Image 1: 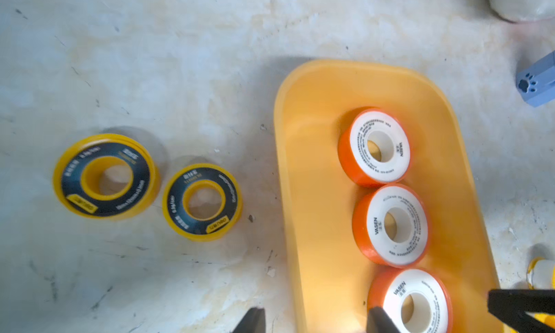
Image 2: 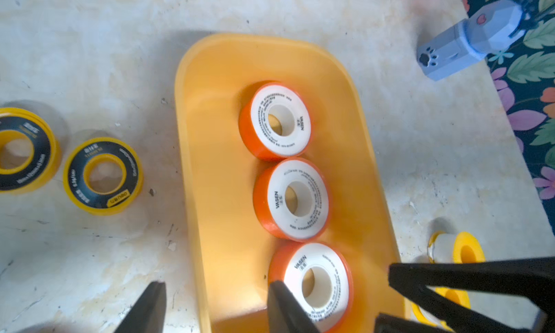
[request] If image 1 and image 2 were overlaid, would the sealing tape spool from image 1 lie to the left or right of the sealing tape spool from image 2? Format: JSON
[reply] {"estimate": "right"}
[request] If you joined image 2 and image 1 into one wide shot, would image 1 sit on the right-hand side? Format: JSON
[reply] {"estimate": "no"}
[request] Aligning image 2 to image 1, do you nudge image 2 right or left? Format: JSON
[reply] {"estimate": "right"}
